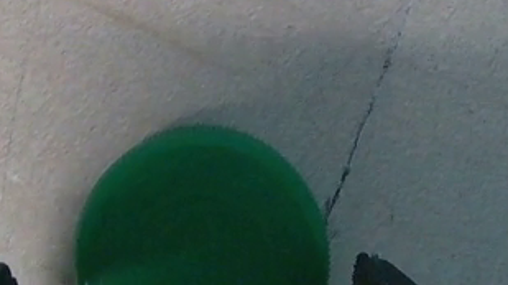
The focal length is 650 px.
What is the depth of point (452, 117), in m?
0.107
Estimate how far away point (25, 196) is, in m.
0.109
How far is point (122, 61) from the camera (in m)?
0.110
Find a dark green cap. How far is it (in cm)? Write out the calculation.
Pixel: (203, 251)
Endpoints: (74, 253), (329, 253)
Size in the image = 329 - 74 = 255 px
Real size ≈ 3.9 cm
Depth = focal length × real size / size in the image = 650 × 3.9 / 255 = 9.9 cm
